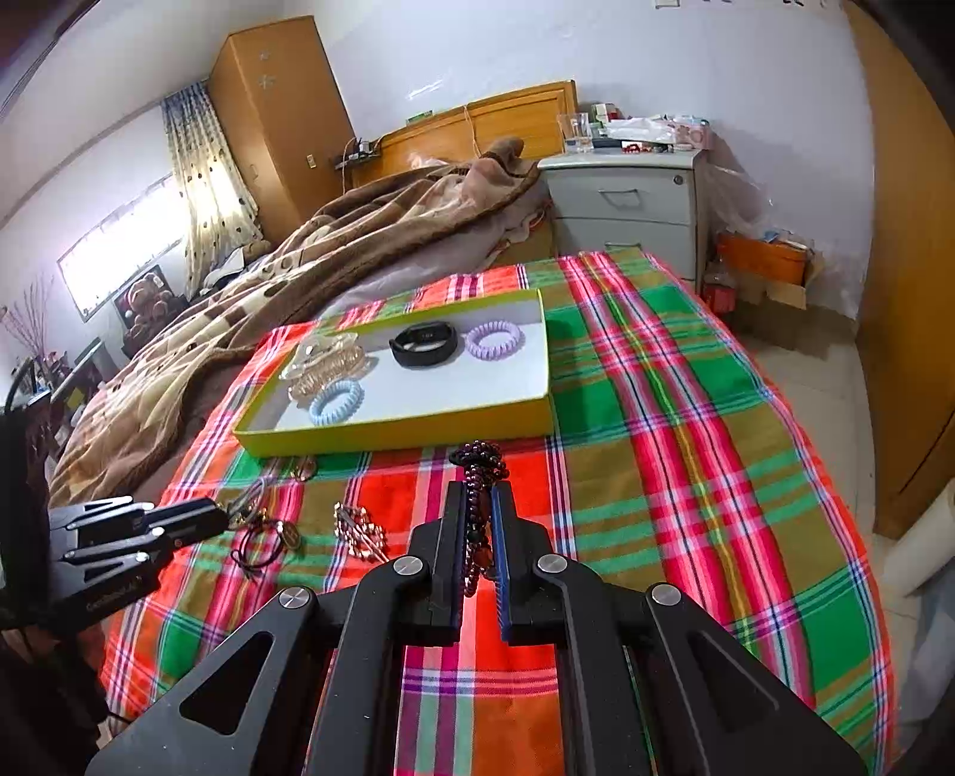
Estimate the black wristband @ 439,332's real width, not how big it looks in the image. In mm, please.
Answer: 63 millimetres or so.
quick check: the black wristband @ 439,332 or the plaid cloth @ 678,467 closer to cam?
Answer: The plaid cloth, I think.
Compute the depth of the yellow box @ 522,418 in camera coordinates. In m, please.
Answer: It's about 0.226 metres away.
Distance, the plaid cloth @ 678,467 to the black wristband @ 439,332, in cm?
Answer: Approximately 24.9 centimetres.
